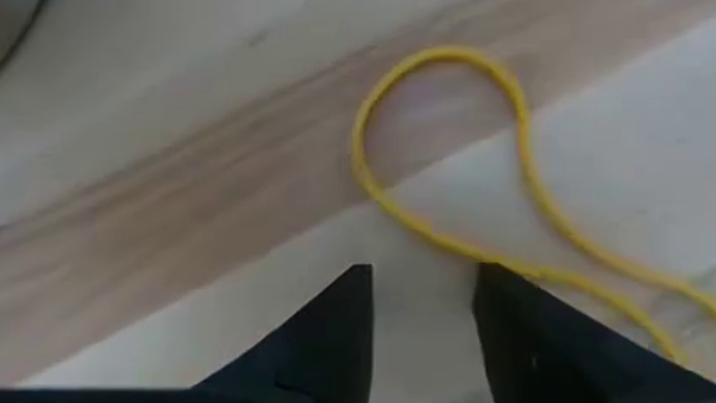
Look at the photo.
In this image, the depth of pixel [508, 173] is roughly 109 mm.
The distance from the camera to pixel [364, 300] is 91 mm.
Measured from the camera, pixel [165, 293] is 116 mm away.
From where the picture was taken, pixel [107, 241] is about 118 mm away.
